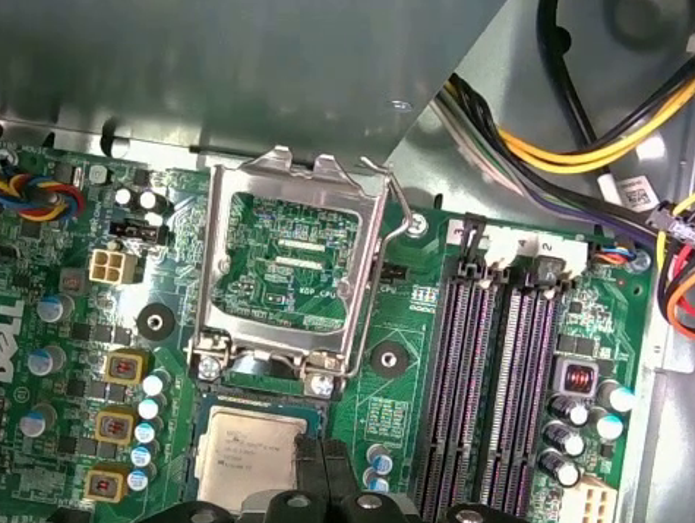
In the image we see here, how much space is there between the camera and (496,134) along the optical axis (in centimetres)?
17.3

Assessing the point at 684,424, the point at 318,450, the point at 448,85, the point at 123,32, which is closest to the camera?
the point at 123,32

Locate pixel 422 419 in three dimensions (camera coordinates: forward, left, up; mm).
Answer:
(186, -24, -50)

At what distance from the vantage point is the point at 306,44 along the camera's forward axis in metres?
0.095

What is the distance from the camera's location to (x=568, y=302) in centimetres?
19.3

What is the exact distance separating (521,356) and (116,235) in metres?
0.131

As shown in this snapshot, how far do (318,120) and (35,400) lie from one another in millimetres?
127

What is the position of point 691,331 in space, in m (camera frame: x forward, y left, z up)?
(0.180, -0.102, -0.021)

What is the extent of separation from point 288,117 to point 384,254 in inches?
2.48

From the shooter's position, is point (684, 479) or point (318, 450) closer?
point (318, 450)

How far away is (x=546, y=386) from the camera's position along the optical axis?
0.609 feet

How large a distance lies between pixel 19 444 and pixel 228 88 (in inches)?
5.31

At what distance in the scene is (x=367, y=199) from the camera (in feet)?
0.517

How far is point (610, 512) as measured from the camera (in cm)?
17.9

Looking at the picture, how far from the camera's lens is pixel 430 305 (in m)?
0.188

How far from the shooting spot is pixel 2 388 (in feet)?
0.575

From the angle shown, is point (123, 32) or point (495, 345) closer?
point (123, 32)

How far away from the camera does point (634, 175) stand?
8.16 inches

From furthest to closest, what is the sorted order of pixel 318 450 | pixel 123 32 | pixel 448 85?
pixel 448 85
pixel 318 450
pixel 123 32

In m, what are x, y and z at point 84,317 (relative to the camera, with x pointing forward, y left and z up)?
(0.178, 0.084, -0.018)

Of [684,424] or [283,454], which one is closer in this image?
[283,454]

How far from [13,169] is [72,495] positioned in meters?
0.104
